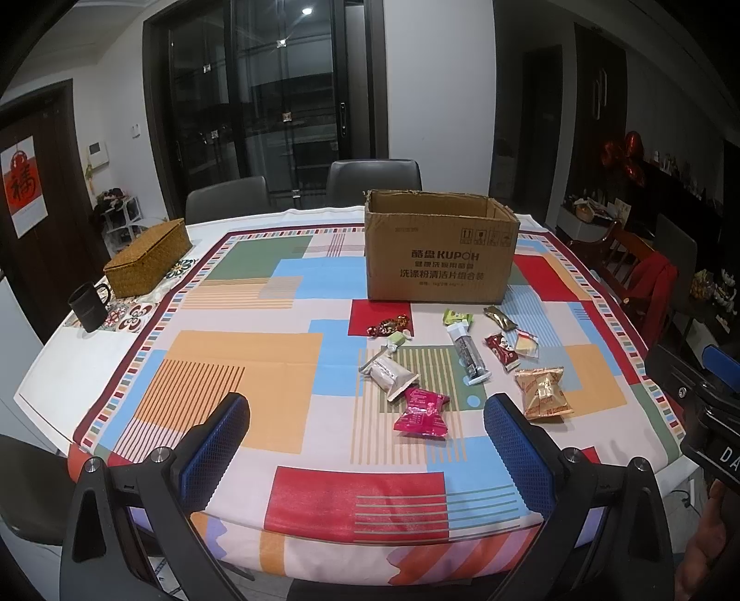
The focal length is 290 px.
Range to the colourful patterned cloth at 259,369, in cm? Answer in JSON. Answer: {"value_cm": 37.0}
Range to the woven basket at 149,258, in cm? Answer in JSON. Answer: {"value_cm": 53.6}
Range to the open cardboard box at 439,258, in cm? Answer in JSON. Answer: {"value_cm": 40.9}
Range to the point at 184,413, in cm? Answer in JSON. Answer: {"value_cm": 30.8}
